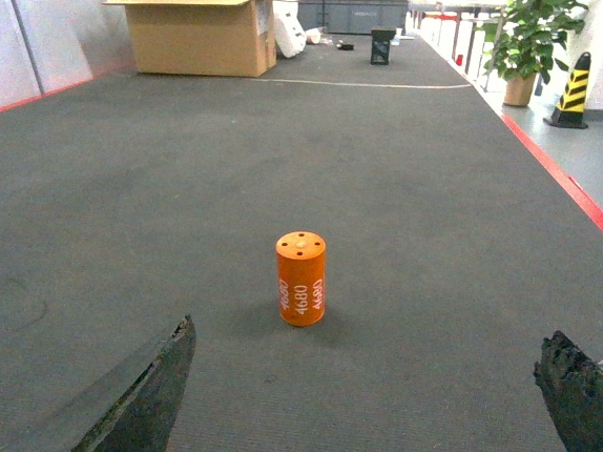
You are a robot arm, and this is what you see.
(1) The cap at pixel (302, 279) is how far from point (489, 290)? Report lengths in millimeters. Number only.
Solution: 222
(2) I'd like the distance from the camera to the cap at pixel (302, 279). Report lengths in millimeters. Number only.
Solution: 373
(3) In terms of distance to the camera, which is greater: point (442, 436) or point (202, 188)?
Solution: point (202, 188)
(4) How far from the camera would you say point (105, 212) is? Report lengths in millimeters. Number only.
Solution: 613
